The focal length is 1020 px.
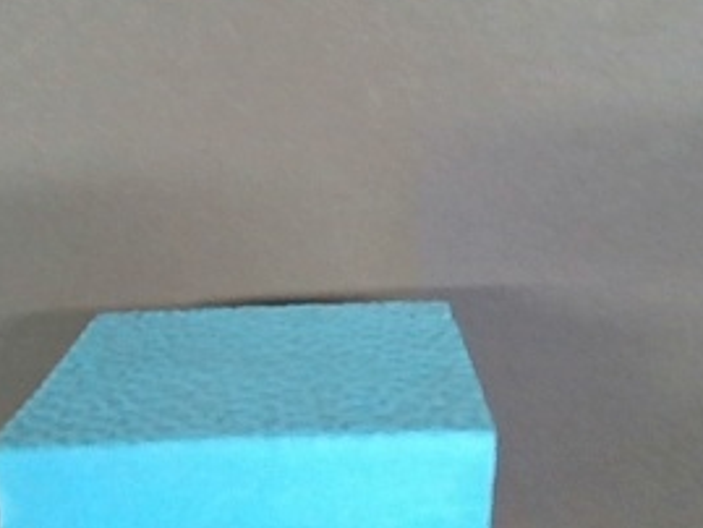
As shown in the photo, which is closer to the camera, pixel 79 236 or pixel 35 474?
pixel 35 474

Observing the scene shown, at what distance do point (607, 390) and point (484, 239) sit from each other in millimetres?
40

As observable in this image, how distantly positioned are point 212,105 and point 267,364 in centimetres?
6.3

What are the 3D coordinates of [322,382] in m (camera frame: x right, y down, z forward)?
(-0.004, 0.016, 0.141)

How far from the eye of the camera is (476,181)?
0.196m

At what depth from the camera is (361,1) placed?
0.189 meters

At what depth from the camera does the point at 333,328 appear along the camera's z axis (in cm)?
16.7

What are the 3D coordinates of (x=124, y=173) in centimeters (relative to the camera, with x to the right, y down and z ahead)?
(-4.4, -1.7, 19.3)

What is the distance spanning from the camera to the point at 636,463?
0.208m

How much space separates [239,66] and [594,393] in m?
0.095

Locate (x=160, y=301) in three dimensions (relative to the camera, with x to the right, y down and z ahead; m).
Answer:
(-0.037, 0.007, 0.198)

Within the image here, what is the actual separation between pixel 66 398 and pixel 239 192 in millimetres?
70

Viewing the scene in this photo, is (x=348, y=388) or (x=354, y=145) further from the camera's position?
(x=354, y=145)

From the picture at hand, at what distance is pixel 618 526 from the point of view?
210 millimetres

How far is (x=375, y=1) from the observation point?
0.189 m

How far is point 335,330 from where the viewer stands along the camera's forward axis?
0.165 m

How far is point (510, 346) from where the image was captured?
0.202 metres

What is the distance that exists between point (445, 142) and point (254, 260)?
0.142 feet

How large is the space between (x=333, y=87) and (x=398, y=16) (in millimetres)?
18

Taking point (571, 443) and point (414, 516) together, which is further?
point (571, 443)

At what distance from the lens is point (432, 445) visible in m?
0.121
